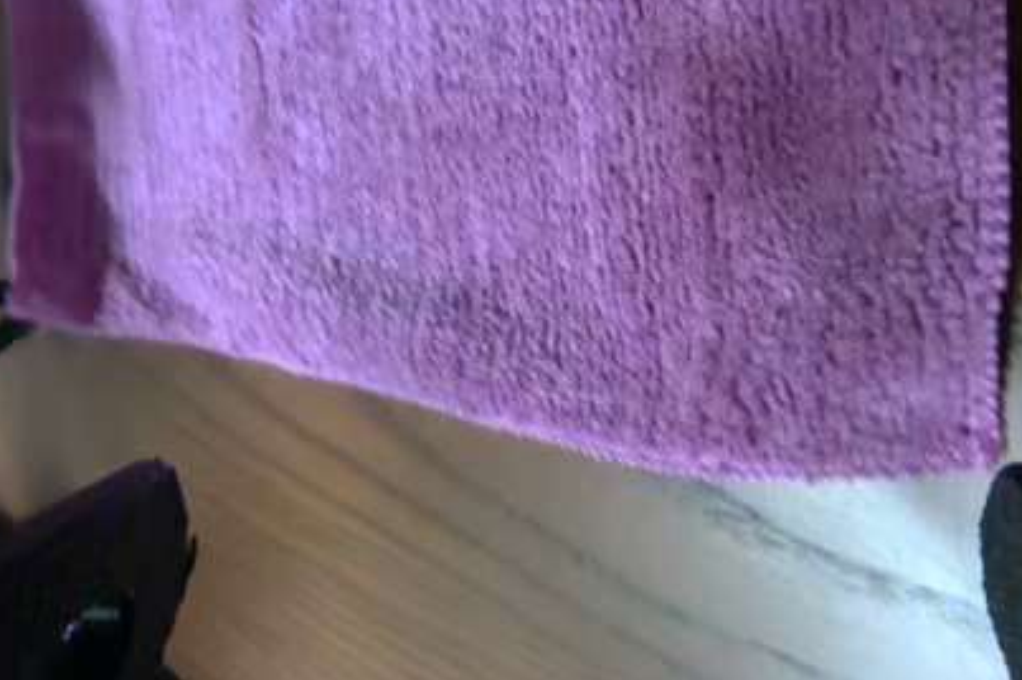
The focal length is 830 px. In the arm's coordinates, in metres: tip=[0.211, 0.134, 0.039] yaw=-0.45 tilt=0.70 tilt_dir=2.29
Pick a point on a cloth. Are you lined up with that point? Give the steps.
Cloth: pixel (511, 140)
Where the gripper would land if lowered vertically: (745, 411)
Offset right in the picture ≈ -0.052 m
Offset up in the picture ≈ 0.039 m
Picture right, in the arm's axes = (cos(yaw), sin(yaw)) = (cos(-0.45), sin(-0.45)) = (0.900, -0.435)
Picture up, in the arm's axes = (-sin(yaw), cos(yaw)) = (0.435, 0.900)
Move = offset right × picture right + offset up × picture up = -0.052 × (0.900, -0.435) + 0.039 × (0.435, 0.900) = (-0.030, 0.058) m
New position = tip + move = (0.211, 0.134) + (-0.030, 0.058) = (0.181, 0.192) m
Length of the move = √((-0.030)² + 0.058²) = 0.065 m
Lined up (within 0.02 m)? 0.065 ≥ 0.02, so no
